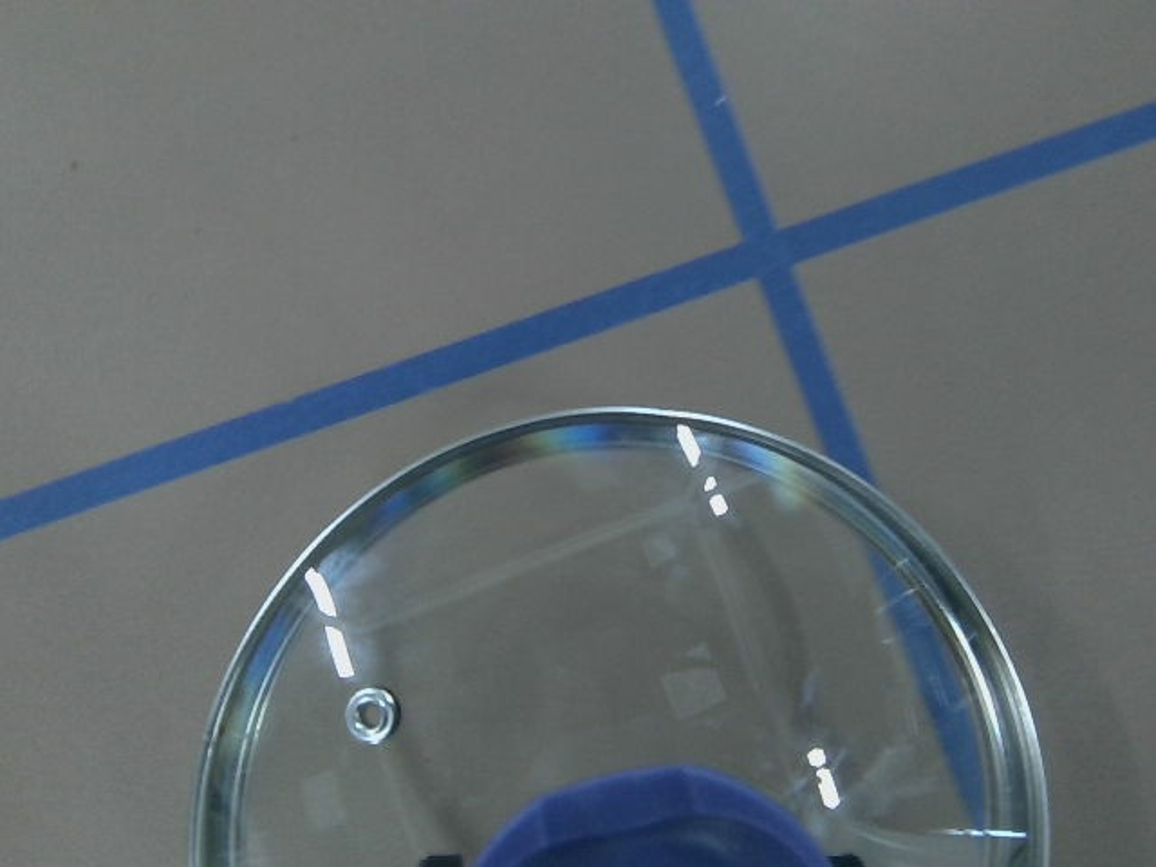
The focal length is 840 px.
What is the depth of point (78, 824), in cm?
21.4
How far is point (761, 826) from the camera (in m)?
0.161
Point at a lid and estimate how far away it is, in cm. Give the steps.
Position in the image: (600, 595)
Opposite edges: (246, 638), (996, 638)
Span in the image = 996 - 246 = 750 px
Real span ≈ 17.3 cm
Distance = focal length * real span / span in the image = 840 * 17.3 / 750 = 19.4 cm
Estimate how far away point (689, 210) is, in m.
0.223
